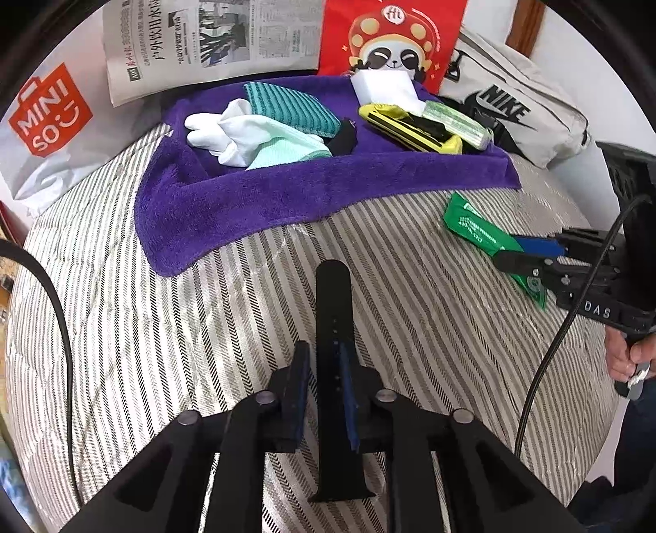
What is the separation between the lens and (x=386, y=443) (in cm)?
6.2

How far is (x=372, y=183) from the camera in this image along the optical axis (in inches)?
6.68

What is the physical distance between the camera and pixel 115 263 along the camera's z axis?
138 millimetres

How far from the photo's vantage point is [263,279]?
14.5cm

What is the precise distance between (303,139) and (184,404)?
0.178m

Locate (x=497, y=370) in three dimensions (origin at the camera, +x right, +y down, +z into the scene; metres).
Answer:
(0.114, 0.056, 0.130)

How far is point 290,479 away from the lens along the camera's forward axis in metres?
0.095

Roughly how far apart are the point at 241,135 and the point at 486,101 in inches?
16.35

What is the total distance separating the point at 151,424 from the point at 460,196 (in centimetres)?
28.2

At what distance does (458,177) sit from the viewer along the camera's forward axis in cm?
19.4

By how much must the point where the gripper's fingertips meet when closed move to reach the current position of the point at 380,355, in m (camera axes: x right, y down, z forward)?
(0.031, 0.003, 0.000)

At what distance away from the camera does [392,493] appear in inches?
1.67

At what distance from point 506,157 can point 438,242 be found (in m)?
0.168

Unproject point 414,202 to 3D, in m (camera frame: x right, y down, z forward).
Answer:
(0.074, -0.068, 0.190)

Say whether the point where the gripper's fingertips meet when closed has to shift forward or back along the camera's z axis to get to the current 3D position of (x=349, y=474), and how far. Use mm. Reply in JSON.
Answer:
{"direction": "back", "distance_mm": 35}

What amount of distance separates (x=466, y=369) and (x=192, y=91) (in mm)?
376

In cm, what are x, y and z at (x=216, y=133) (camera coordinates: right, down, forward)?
(-8.9, -12.5, 16.7)

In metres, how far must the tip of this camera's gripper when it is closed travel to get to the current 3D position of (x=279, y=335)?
0.025

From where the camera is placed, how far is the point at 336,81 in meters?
0.254

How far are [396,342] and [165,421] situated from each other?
13.6 centimetres

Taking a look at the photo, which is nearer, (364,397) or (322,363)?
(364,397)

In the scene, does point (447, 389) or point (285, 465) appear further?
point (447, 389)

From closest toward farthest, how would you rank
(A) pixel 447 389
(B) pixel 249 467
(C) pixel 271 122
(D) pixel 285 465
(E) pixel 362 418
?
(B) pixel 249 467 → (E) pixel 362 418 → (D) pixel 285 465 → (A) pixel 447 389 → (C) pixel 271 122

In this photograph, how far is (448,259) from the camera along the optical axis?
167 mm

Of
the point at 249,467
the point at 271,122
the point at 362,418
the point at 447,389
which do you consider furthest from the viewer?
the point at 271,122

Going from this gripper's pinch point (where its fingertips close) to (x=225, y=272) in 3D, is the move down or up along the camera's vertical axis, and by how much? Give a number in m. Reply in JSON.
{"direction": "up", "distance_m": 0.042}
